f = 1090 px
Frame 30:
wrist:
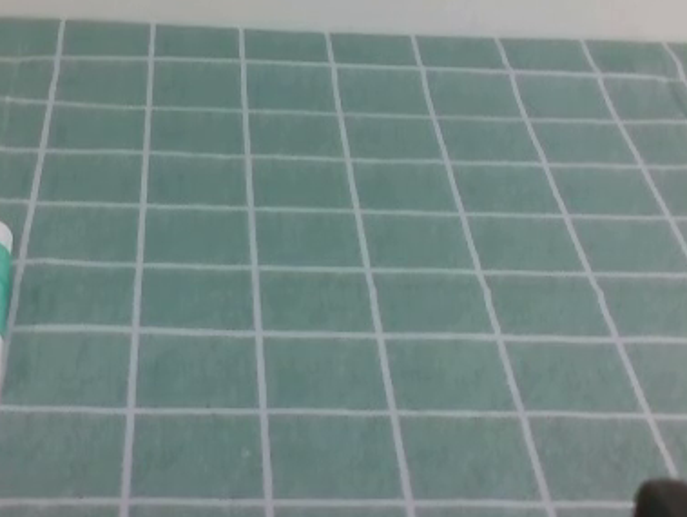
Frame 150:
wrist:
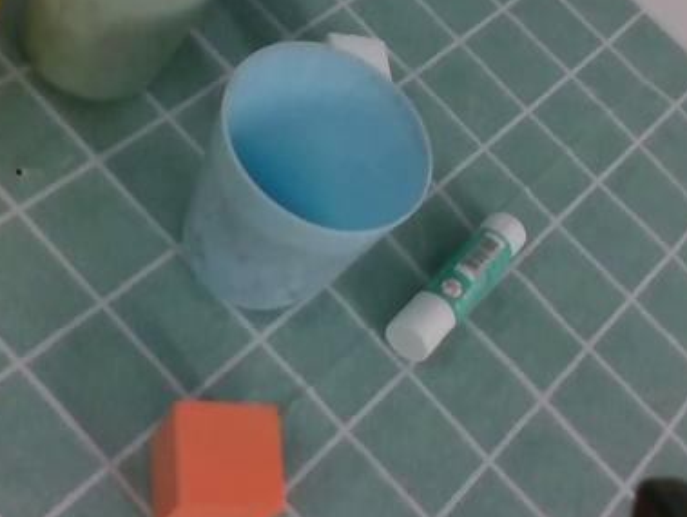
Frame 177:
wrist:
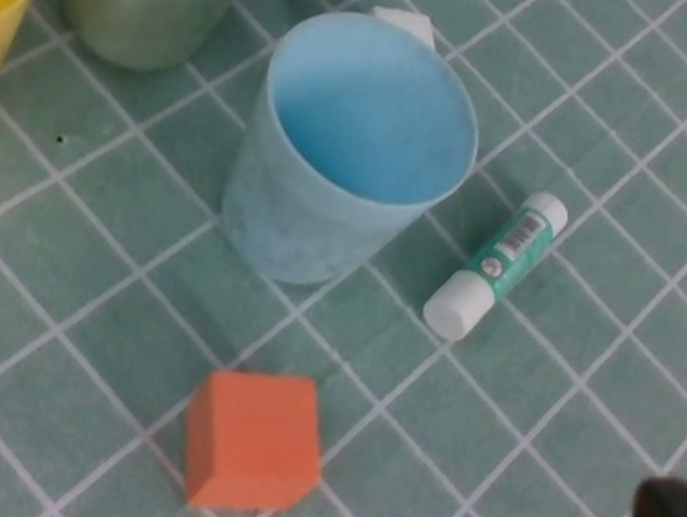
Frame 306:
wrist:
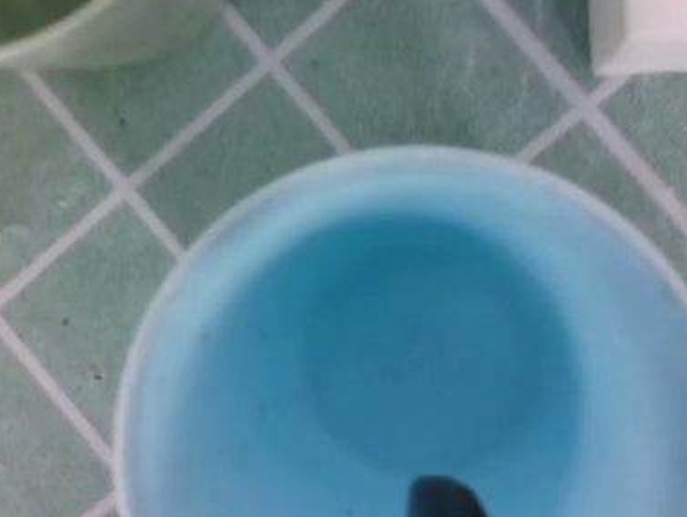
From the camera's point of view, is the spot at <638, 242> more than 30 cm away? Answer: no
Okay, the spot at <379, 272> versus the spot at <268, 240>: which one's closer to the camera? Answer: the spot at <268, 240>
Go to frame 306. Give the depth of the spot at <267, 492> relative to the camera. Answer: 18.2 cm
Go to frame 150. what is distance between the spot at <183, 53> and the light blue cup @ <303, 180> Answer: 8.9 cm
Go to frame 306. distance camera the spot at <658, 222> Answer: 22.5 cm
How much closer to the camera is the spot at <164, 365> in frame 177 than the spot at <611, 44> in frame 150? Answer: 20.4 cm
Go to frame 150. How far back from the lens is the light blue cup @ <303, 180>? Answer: 43.1 cm
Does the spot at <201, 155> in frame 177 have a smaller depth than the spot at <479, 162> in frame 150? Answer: yes
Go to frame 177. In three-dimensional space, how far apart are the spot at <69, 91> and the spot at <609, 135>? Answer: 25.9 cm
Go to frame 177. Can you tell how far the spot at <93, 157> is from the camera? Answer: 41.4 cm
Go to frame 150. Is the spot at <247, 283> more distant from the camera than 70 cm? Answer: no
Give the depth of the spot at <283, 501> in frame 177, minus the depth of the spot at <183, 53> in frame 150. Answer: -10.1 cm
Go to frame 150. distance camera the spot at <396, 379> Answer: 44.0 cm
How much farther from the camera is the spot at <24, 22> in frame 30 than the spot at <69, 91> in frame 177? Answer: 16.4 cm
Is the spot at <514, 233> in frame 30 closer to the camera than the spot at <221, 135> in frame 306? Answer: no
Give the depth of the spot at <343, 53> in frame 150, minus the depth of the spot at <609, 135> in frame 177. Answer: -14.4 cm
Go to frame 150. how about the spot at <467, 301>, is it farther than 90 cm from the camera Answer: no
